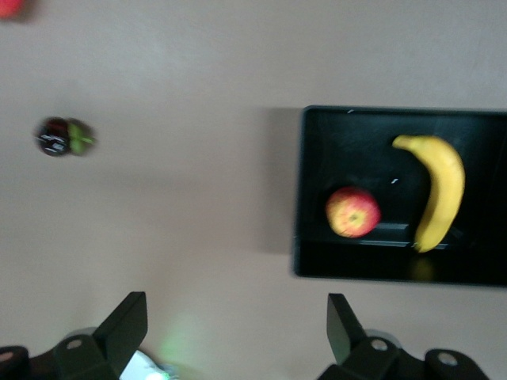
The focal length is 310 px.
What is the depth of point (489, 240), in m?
0.478
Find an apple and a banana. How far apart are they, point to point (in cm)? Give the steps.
Apple: pixel (352, 211), depth ≈ 44.2 cm
Banana: pixel (436, 153), depth ≈ 43.7 cm
Offset across the image ≈ 14.5 cm
Depth offset = 44.2 − 43.7 = 0.5 cm
Straight-line distance = √(offset across the image² + depth offset²) = √(14.5² + 0.5²) = 14.5 cm
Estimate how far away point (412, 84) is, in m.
0.441
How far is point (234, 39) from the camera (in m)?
0.442
